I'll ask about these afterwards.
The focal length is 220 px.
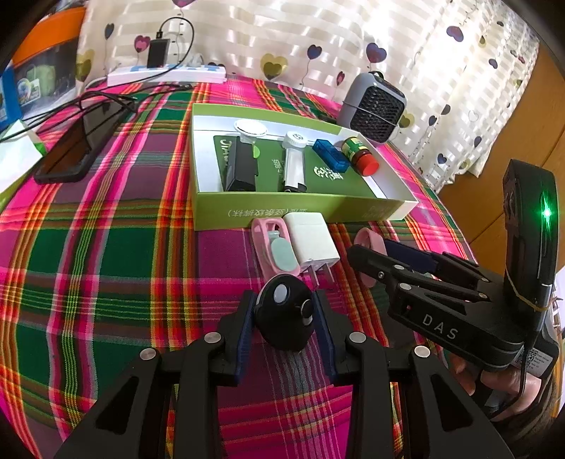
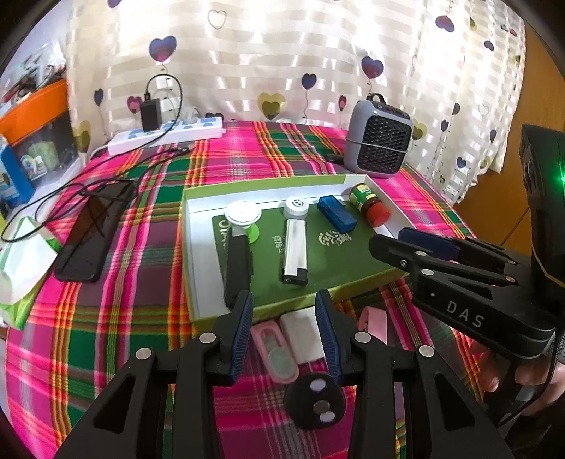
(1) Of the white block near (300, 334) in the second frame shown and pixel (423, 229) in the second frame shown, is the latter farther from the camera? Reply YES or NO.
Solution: YES
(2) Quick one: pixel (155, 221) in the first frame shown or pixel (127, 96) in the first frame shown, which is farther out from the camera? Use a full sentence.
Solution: Between pixel (127, 96) in the first frame shown and pixel (155, 221) in the first frame shown, the greater distance from the camera belongs to pixel (127, 96) in the first frame shown.
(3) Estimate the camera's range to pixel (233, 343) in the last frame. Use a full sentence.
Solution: Looking through the camera, pixel (233, 343) in the last frame is about 7.6 centimeters away.
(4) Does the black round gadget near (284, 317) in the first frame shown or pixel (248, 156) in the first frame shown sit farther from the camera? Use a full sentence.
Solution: Of the black round gadget near (284, 317) in the first frame shown and pixel (248, 156) in the first frame shown, the one with the larger depth is pixel (248, 156) in the first frame shown.
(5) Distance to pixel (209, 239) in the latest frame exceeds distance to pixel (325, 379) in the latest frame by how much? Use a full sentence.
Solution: From the viewpoint, pixel (209, 239) in the latest frame is farther than pixel (325, 379) in the latest frame by approximately 9.4 centimeters.
